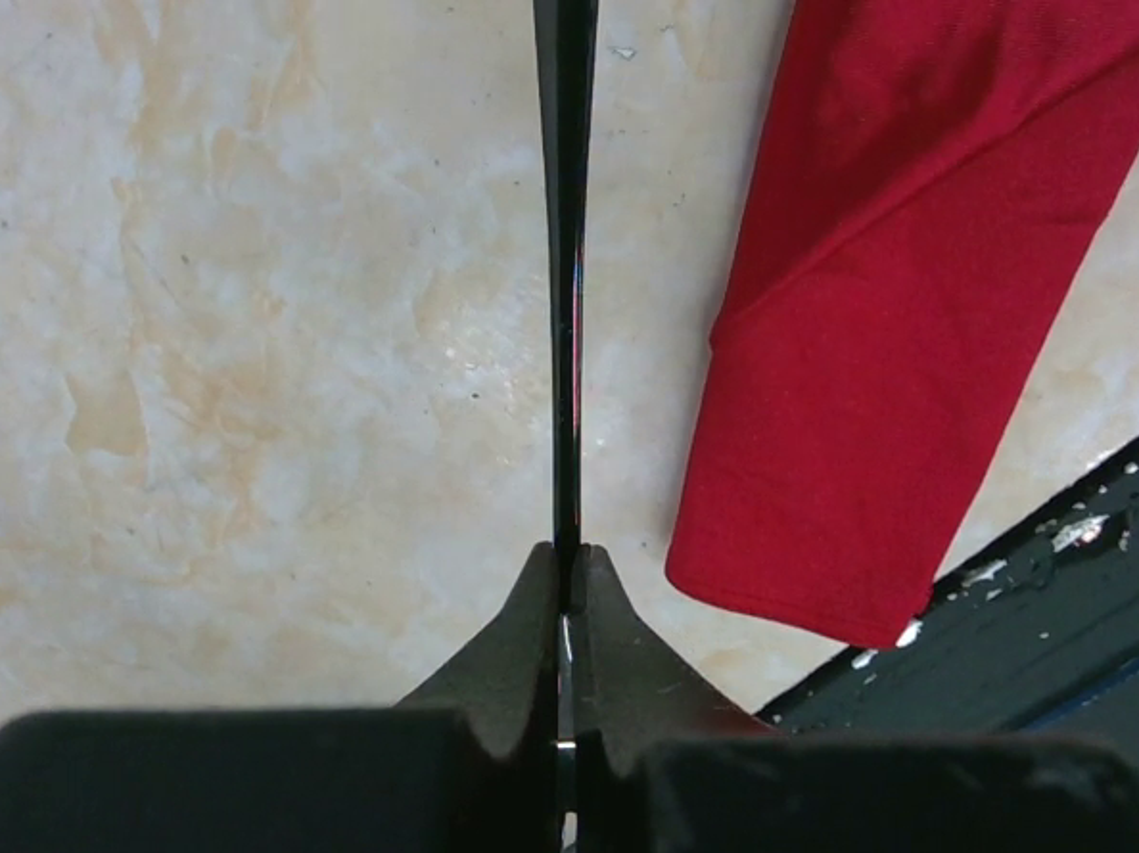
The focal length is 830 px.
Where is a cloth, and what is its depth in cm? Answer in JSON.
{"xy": [961, 114], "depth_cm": 17.9}
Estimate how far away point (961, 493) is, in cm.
22.6
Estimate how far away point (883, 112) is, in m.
0.184
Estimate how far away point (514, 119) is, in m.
0.216
